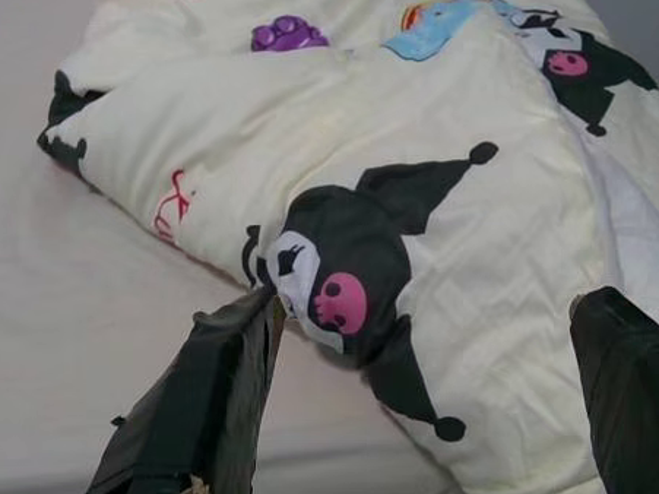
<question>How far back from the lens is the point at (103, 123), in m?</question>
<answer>0.504 m, roughly.</answer>
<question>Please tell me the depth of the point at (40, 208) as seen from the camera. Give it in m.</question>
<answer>Estimated at 0.555 m.</answer>
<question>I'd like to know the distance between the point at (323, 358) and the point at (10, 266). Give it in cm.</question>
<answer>I'd say 28.3 cm.</answer>
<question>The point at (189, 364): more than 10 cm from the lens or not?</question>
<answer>no</answer>
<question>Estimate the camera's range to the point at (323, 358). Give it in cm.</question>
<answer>Around 43.0 cm.</answer>
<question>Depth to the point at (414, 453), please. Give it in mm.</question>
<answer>395 mm from the camera.</answer>
